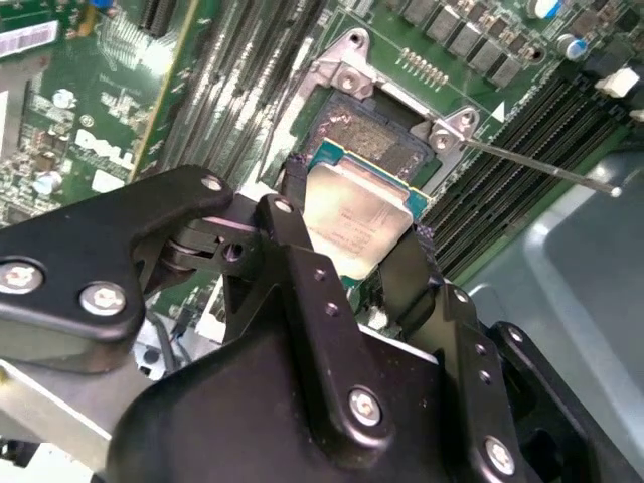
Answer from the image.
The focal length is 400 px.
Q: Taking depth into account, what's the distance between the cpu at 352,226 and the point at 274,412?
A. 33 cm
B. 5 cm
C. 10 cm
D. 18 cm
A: C
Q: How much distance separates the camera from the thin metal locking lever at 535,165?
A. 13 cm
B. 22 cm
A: A
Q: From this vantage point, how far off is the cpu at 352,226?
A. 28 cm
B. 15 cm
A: B
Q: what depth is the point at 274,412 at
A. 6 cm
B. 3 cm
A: A
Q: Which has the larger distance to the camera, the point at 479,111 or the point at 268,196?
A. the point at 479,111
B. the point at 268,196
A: A
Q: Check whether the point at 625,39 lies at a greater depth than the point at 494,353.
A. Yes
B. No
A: A
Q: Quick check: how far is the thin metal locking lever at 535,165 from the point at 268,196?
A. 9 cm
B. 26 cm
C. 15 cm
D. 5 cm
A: A
